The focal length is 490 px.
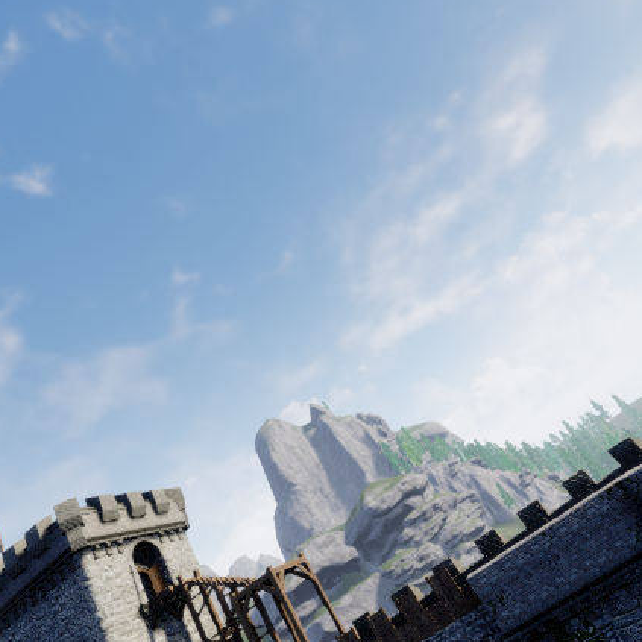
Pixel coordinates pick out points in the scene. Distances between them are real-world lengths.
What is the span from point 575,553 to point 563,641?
3868 millimetres

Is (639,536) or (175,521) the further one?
(175,521)

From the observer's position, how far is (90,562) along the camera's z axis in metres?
29.6

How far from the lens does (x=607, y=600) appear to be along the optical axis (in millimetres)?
21053

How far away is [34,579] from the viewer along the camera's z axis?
30.1m

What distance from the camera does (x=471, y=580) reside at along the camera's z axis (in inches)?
908

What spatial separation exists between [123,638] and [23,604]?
8.18m

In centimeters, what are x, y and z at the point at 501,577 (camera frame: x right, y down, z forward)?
(821, 1182, 2257)

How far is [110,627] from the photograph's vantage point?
27716 mm

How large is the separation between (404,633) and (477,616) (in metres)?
3.75

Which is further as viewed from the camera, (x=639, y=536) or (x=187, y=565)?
(x=187, y=565)

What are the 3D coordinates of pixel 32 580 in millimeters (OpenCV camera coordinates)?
(-18786, 16798, 30111)

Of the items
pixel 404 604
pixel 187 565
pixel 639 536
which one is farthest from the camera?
pixel 187 565

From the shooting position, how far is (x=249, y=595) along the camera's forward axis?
87.9 ft

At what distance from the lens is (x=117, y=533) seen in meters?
32.1

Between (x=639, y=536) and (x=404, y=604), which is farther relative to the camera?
(x=404, y=604)

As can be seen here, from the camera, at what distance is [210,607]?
31548 mm

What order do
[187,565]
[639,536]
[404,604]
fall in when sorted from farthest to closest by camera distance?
[187,565]
[404,604]
[639,536]

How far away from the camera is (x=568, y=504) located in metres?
25.7

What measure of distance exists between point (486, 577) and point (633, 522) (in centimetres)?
672

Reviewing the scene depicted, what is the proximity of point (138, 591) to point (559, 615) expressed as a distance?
971 inches

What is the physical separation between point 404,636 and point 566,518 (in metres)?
9.90

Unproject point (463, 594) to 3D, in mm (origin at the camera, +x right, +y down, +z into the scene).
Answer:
(6746, 13136, 23431)
